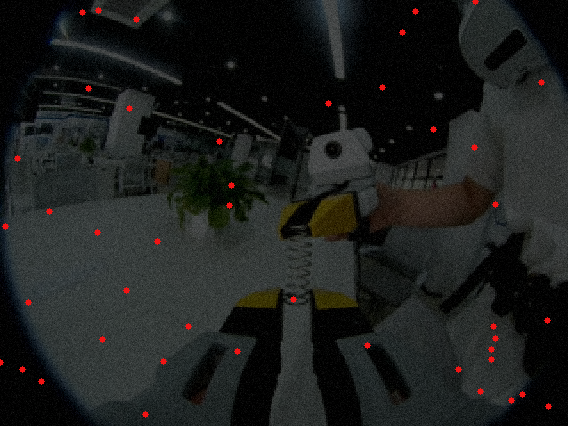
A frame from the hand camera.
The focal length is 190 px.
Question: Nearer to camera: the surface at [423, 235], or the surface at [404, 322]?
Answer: the surface at [404, 322]

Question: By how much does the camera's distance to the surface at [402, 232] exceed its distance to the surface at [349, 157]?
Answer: 1.27 meters

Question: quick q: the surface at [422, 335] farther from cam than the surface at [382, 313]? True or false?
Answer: false

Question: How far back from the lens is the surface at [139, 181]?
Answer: 2.21 meters

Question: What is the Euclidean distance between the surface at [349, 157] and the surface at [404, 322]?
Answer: 0.30 meters

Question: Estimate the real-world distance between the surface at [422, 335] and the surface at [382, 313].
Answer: 1.38 meters

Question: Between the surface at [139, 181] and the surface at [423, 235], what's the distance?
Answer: 3.73 meters

